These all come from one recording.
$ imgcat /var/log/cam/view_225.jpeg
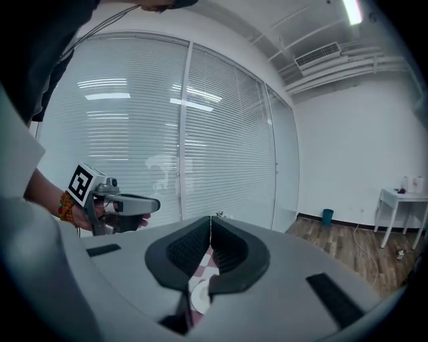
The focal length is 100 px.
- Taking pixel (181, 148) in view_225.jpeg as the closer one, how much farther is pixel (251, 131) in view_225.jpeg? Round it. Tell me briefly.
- Around 33 centimeters, I think.
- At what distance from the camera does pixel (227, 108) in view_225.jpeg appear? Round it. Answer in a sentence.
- The depth is 79 centimeters.
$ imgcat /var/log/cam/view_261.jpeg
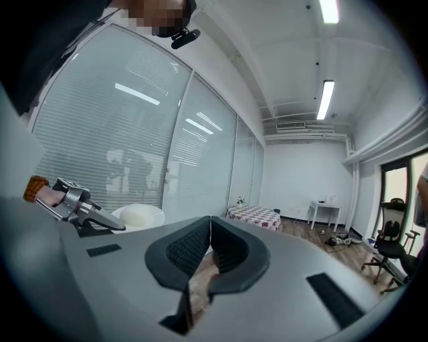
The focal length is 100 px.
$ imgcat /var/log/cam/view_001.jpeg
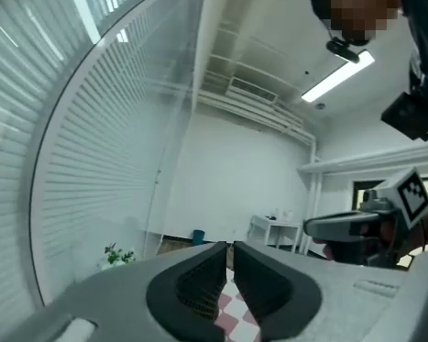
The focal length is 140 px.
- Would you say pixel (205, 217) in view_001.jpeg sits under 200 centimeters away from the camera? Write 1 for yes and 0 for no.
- 0
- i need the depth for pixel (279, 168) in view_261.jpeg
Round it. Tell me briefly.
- About 325 centimeters.
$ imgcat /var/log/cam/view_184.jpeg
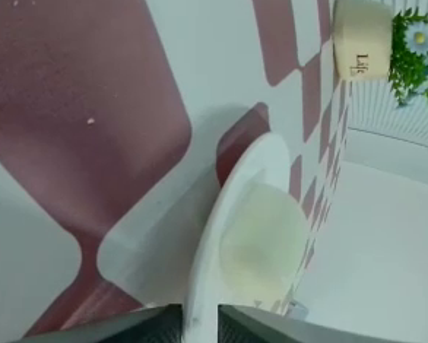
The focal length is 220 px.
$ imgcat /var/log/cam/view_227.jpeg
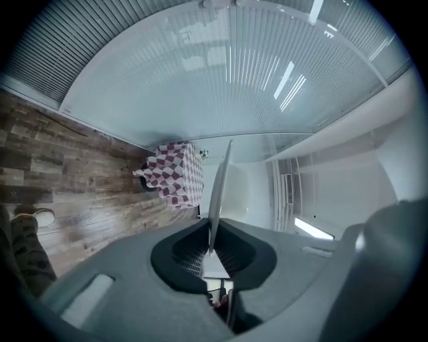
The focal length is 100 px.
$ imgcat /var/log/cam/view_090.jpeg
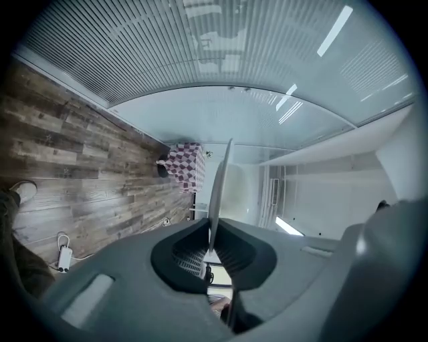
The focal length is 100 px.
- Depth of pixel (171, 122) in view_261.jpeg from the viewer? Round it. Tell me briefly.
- Close to 85 centimeters.
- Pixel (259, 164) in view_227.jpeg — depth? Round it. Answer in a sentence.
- The depth is 348 centimeters.
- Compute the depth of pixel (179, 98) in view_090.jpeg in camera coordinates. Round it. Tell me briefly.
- 63 centimeters, roughly.
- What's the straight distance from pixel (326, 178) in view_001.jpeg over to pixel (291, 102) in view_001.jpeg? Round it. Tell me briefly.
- approx 199 centimeters
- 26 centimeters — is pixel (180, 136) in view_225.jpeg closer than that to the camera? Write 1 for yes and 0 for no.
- 0
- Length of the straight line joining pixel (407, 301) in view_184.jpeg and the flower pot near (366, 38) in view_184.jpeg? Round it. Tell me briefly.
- Straight line: 280 centimeters.
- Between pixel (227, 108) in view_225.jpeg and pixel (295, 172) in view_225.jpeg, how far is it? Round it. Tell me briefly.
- 169 centimeters or so.
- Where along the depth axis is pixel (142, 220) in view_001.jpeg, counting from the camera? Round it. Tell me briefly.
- About 108 centimeters from the camera.
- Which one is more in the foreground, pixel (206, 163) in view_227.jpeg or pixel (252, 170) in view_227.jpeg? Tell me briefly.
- pixel (206, 163) in view_227.jpeg
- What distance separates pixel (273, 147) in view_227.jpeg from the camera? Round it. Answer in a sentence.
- The camera is 171 centimeters from pixel (273, 147) in view_227.jpeg.
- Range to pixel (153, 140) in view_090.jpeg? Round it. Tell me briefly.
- Approximately 145 centimeters.
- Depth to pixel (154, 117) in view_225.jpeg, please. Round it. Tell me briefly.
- Around 52 centimeters.
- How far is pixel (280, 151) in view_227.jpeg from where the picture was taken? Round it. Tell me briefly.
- Depth: 204 centimeters.
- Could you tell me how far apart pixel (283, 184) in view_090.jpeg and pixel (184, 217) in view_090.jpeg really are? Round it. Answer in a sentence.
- They're about 372 centimeters apart.
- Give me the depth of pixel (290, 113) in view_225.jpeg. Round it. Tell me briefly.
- 161 centimeters.
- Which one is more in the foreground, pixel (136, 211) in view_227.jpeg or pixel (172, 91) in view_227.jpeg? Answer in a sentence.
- Pixel (172, 91) in view_227.jpeg is nearer the lens.
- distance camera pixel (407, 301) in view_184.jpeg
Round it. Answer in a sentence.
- The depth is 167 centimeters.
